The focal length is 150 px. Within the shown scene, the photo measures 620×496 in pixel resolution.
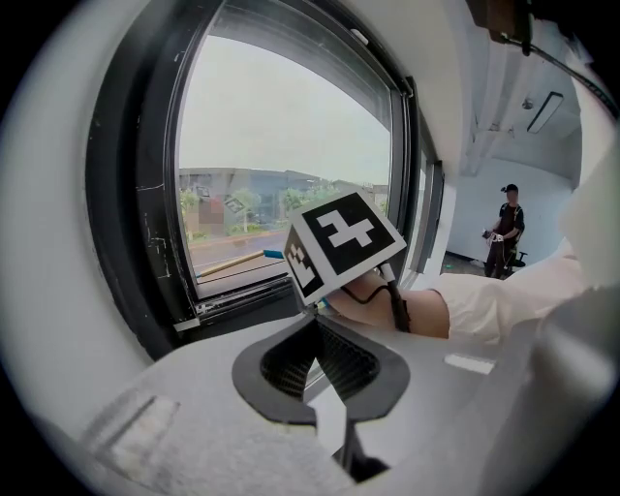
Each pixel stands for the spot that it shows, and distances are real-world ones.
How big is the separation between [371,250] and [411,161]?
2.367ft

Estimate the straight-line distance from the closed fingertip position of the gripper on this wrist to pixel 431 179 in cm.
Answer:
239.9

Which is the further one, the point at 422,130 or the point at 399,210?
the point at 422,130

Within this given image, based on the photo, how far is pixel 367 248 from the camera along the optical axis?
0.318 ft

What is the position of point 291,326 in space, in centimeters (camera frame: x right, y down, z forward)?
(-1.4, 5.2, 8.5)

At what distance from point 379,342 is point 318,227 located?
0.082 metres

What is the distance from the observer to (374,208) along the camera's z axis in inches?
4.37

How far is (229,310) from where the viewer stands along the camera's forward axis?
208mm

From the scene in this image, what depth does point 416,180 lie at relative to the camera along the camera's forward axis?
567mm

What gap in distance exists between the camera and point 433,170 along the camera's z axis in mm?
1548

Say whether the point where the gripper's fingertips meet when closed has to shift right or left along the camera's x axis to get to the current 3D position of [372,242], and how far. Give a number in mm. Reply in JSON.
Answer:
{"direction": "right", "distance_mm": 34}

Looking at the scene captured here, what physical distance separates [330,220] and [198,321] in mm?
232

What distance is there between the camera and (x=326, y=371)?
0.290 ft

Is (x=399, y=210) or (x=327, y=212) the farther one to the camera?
(x=399, y=210)

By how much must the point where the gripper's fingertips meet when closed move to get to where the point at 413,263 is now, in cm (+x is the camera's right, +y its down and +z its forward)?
(154.5, 24.0, 190.0)

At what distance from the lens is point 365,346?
0.207 feet

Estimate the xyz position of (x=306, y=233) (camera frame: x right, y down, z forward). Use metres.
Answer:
(-0.005, -0.008, 0.104)

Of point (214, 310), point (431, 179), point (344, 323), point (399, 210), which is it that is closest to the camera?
point (344, 323)

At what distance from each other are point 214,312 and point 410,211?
80.1 centimetres

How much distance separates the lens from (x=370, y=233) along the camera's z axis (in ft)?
0.332

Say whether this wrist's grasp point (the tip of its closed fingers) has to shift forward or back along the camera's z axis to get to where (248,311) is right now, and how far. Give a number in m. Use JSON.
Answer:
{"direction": "forward", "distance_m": 0.123}

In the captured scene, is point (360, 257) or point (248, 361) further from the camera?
point (360, 257)

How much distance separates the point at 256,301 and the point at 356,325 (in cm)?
20.7

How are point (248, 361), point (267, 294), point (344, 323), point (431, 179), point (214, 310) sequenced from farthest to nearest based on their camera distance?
point (431, 179)
point (267, 294)
point (214, 310)
point (344, 323)
point (248, 361)

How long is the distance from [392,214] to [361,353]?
2.321 ft

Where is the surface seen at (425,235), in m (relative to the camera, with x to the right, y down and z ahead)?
(1.657, -0.137, 1.845)

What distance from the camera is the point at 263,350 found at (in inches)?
2.41
